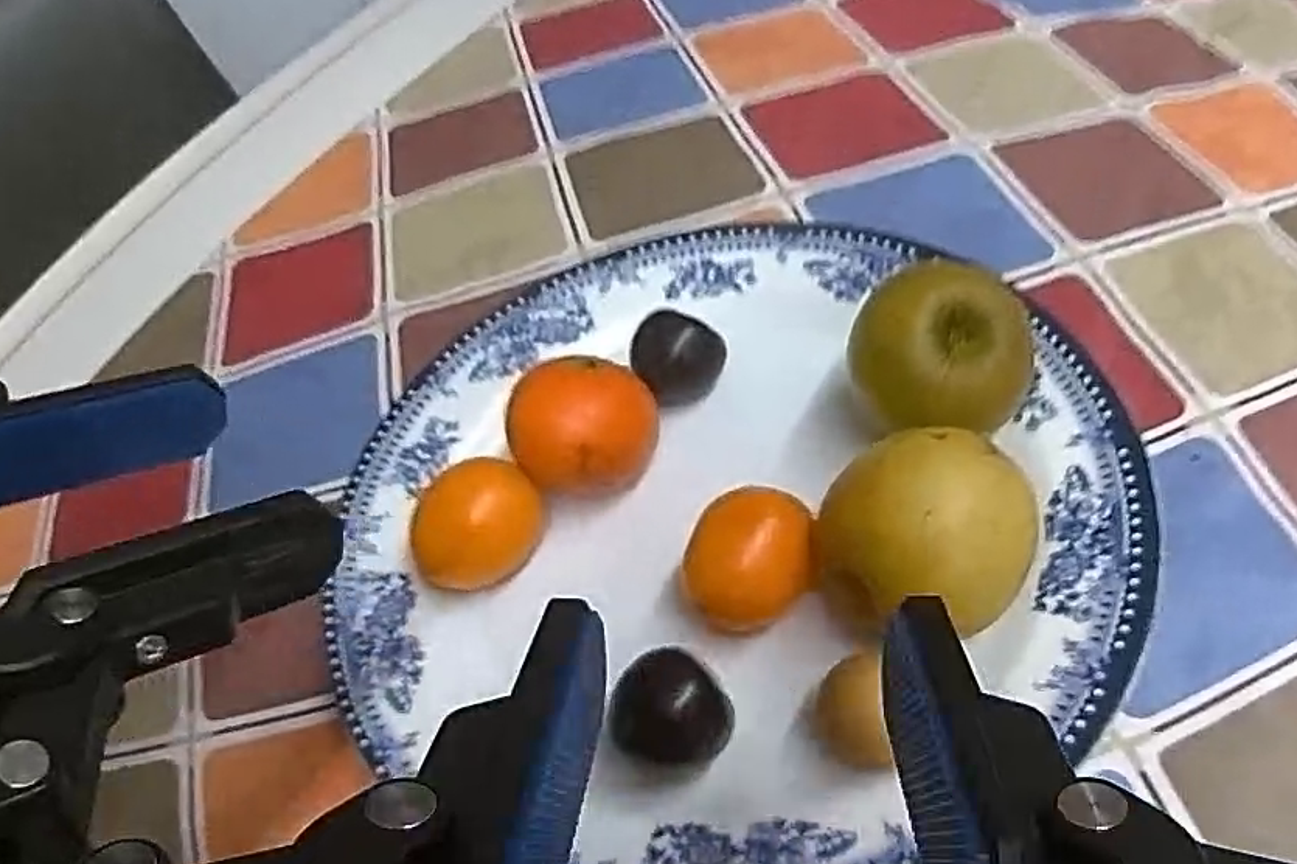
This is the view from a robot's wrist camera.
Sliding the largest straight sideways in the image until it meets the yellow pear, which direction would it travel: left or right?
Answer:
right
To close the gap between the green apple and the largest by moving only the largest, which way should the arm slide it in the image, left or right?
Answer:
right
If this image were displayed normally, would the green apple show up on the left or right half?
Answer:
right
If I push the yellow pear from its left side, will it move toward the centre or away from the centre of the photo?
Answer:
away from the centre
